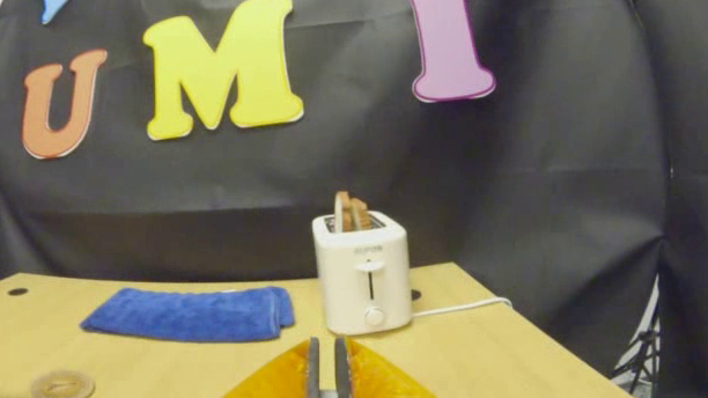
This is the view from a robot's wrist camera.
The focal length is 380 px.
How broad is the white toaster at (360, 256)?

I'd say 121 mm.

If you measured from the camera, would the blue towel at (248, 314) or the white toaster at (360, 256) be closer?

It looks like the white toaster is nearer.

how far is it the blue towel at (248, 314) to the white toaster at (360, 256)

Best guess: 243 mm.

